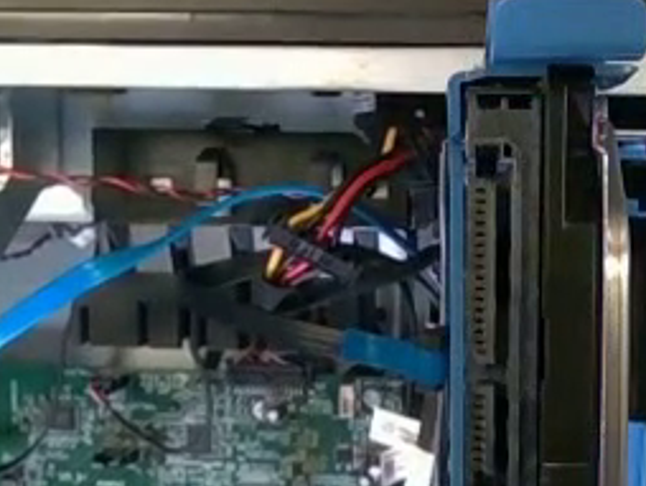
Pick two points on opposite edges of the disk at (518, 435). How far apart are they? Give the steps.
True size ≈ 2.1 cm
Opposite edges: (447, 434), (625, 438)
Size in the image = √((625 − 447)² + (438 − 434)²) = 178 px
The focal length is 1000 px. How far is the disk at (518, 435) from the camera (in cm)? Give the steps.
Depth = focal length × true size ÷ size in the image = 1000 × 2.1 ÷ 178 = 11.8 cm
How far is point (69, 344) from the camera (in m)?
0.421
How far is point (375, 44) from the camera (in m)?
0.249
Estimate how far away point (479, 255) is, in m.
0.118
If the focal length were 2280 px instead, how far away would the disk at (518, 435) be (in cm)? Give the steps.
Depth = focal length × true size ÷ size in the image = 2280 × 2.1 ÷ 178 = 26.9 cm
